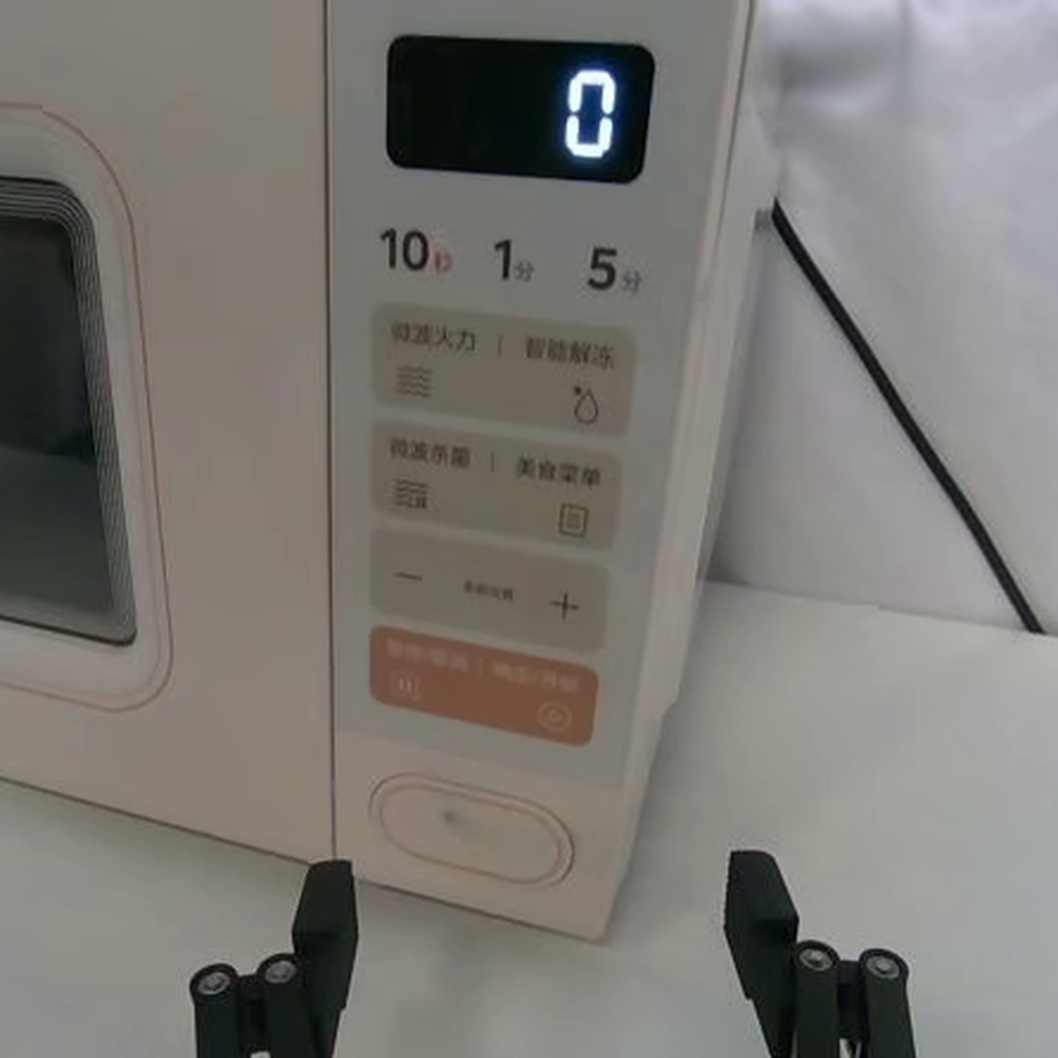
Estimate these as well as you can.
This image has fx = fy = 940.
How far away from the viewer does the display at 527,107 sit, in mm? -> Approx. 177 millimeters
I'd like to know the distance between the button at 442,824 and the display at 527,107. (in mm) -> Approx. 175 millimeters
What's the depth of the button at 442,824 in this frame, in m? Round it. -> Approx. 0.25 meters
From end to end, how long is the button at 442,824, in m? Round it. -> Approx. 0.06 meters
